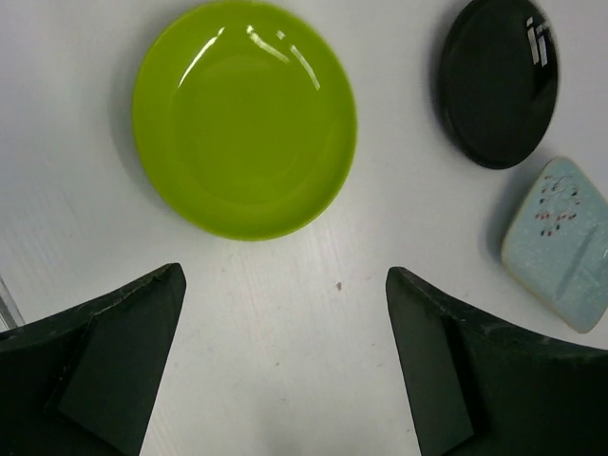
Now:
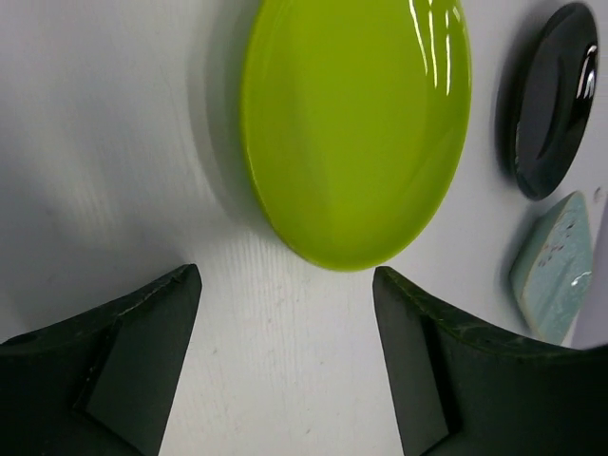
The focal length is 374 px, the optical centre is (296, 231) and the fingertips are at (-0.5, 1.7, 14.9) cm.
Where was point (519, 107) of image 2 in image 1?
[445, 90]
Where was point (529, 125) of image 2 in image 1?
[466, 103]
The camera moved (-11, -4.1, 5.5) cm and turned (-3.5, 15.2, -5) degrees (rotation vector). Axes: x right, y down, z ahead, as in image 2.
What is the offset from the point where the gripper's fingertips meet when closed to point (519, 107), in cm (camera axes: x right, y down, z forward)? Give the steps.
Same point in image 1: (445, 90)
Lens distortion: small
With the camera's turn undone = (445, 90) rotated by (3.5, -15.2, 5) degrees = (353, 83)
Shift in x = 353 − 519 = -166 px
Pixels from centre = 353 − 296 = 57 px
Depth = (focal length × move right − pixels from centre × move ahead) / shift = (374 × (-11) − 57 × 5.5) / (-166) = (-4114 − 313.5) / (-166) = -4427.5 / (-166) = 26.7 cm
Right of the camera ≈ 16.1 cm
Down from the camera ≈ -8.9 cm
Offset = (right, down, depth) − fingertips = (16.1, -8.9, 26.7) − (-0.5, 1.7, 14.9) = (16.6, -10.6, 11.8) cm
Between the fingers? no
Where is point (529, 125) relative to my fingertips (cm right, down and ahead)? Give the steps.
Same point in image 1: (466, 103)
Lens distortion: small
With the camera's turn undone = (466, 103) rotated by (3.5, -15.2, 5) degrees = (370, 99)
Shift in x = 370 − 529 = -159 px
Pixels from centre = 370 − 296 = 74 px
Depth = (focal length × move right − pixels from centre × move ahead) / shift = (374 × (-11) − 74 × 5.5) / (-159) = (-4114 − 407) / (-159) = -4521 / (-159) = 28.4 cm
Right of the camera ≈ 17.9 cm
Down from the camera ≈ -8.1 cm
Offset = (right, down, depth) − fingertips = (17.9, -8.1, 28.4) − (-0.5, 1.7, 14.9) = (18.4, -9.8, 13.5) cm
Between the fingers? no
